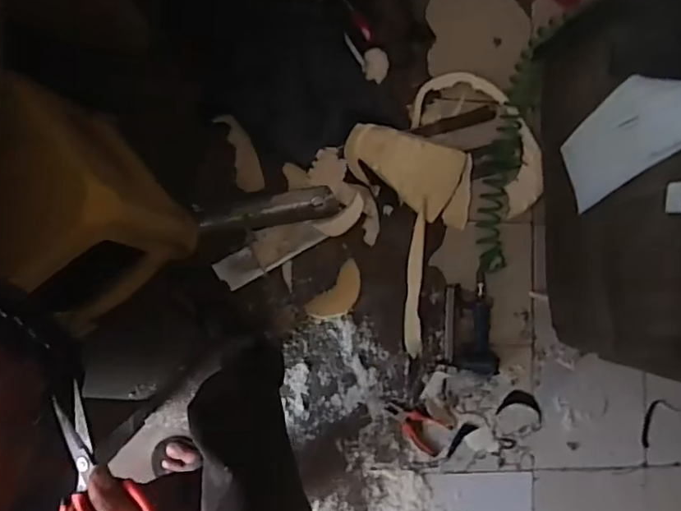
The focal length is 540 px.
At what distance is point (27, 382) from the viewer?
16.87 inches

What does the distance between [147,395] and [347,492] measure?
492 mm

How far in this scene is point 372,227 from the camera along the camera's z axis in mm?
1247

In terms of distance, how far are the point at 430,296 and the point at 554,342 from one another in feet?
1.05

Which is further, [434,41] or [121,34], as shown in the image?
[434,41]

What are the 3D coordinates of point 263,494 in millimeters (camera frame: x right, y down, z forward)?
(-94, 290, 661)

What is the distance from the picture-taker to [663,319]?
0.94 m

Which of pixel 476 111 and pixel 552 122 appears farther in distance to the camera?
pixel 476 111

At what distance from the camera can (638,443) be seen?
4.349 feet

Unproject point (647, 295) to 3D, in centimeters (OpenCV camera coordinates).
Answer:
(54.2, 7.0, 95.4)

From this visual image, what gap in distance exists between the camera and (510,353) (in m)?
1.32

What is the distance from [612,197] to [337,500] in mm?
857

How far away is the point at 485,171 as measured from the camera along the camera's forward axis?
1.26 m

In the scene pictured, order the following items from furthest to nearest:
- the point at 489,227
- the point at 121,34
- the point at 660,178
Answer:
1. the point at 489,227
2. the point at 121,34
3. the point at 660,178

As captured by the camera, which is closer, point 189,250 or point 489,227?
point 189,250

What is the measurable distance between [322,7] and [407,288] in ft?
2.19

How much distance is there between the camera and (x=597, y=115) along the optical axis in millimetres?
1013

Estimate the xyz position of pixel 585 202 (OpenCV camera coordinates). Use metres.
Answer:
(0.476, -0.103, 1.053)

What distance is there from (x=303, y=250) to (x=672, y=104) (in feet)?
2.46

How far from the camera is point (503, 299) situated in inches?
51.42

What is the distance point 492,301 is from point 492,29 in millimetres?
657

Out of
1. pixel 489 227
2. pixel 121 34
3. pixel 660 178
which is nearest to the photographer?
pixel 660 178

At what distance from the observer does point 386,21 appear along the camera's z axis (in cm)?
125.5
